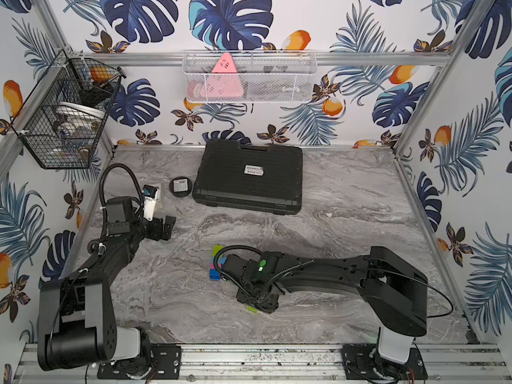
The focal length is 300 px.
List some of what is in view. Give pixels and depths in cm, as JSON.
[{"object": "black round tape roll", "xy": [180, 187], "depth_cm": 108.9}, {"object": "aluminium base rail", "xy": [201, 365], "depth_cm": 76.9}, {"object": "black wire basket", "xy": [64, 127], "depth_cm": 84.4}, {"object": "black plastic tool case", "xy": [231, 173], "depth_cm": 106.4}]
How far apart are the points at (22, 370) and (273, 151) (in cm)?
96.4
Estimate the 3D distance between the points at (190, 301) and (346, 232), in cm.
54.4
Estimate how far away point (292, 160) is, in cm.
113.6
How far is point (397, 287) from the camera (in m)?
0.502
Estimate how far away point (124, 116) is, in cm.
117.9
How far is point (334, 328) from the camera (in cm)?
81.8
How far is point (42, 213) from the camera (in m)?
0.862
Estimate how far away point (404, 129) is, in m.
1.197
